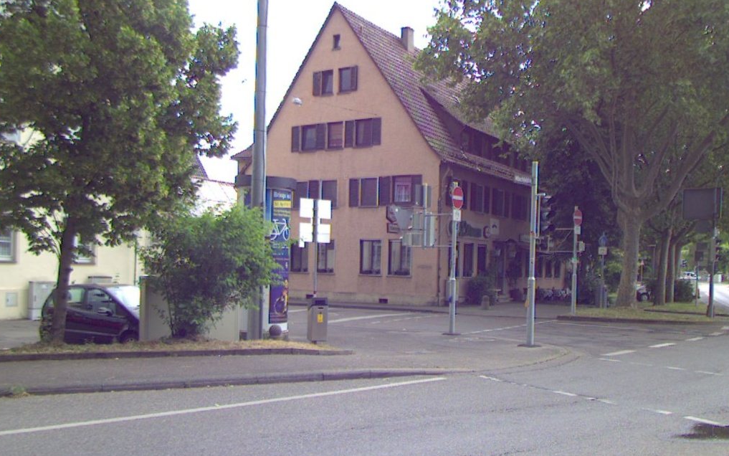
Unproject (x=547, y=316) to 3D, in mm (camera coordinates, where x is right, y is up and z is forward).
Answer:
(6517, -3041, 25037)

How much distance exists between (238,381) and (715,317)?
22803 mm

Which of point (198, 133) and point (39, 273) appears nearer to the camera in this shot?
point (198, 133)

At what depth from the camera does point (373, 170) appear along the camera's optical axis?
34405 millimetres

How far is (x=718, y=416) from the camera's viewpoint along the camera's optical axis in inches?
308

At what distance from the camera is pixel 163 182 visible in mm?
12011

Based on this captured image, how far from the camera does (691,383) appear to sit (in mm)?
10172

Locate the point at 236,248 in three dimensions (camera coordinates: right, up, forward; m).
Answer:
(-2.16, -0.34, 11.86)

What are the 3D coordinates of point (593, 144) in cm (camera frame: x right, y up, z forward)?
(1023, 356, 3198)

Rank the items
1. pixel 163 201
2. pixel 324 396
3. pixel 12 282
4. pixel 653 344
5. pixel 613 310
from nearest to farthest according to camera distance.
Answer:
pixel 324 396 < pixel 163 201 < pixel 653 344 < pixel 12 282 < pixel 613 310

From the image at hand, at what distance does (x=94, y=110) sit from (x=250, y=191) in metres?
4.61

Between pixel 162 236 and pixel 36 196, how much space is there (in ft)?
7.11

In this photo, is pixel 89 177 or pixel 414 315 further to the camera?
pixel 414 315

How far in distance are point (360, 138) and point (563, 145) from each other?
11579 mm

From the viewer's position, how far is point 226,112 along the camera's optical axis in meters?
11.8

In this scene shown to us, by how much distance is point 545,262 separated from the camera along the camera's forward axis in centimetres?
4588

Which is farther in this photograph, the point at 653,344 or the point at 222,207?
the point at 653,344

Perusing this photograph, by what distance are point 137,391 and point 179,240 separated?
446 cm

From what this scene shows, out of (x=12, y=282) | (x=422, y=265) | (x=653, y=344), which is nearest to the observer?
(x=653, y=344)

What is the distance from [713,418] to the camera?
7.79 metres

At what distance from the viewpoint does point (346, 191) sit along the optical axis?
116 feet

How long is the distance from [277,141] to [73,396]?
1205 inches

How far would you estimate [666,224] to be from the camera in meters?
45.3
